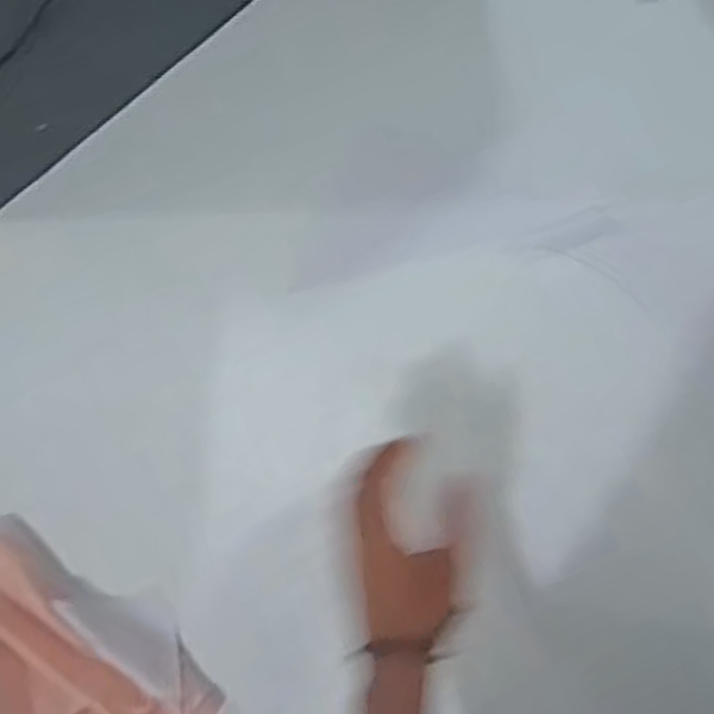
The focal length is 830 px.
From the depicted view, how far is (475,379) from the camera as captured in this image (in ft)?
2.346

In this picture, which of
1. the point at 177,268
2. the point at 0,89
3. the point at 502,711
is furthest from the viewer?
the point at 177,268

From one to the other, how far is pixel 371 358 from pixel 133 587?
25.9 centimetres

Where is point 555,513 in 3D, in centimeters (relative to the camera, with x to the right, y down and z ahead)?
(16.6, 12.8, 67.8)

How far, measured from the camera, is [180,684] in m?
0.672

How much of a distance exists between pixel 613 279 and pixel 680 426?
14.1 centimetres

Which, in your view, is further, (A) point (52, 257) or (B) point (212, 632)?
(A) point (52, 257)

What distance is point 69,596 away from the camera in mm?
700

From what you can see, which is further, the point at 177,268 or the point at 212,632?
the point at 177,268

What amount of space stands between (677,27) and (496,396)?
0.407 meters

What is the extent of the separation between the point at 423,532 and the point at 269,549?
18.9 cm

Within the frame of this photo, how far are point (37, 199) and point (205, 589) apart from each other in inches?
15.86

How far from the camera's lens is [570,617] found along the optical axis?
66.0 cm

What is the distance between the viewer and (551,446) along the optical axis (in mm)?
687

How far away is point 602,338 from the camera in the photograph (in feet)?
2.272

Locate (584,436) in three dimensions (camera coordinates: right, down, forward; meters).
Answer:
(0.194, 0.066, 0.683)

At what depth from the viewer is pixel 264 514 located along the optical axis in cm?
71.7

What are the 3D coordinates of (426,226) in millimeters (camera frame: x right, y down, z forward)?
(67, -122, 763)

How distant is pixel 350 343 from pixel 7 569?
0.317 m

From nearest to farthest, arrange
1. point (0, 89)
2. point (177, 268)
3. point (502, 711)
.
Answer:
point (502, 711), point (0, 89), point (177, 268)

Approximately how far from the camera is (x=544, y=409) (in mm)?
694

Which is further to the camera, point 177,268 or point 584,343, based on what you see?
point 177,268

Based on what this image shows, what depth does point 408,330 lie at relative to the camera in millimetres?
742
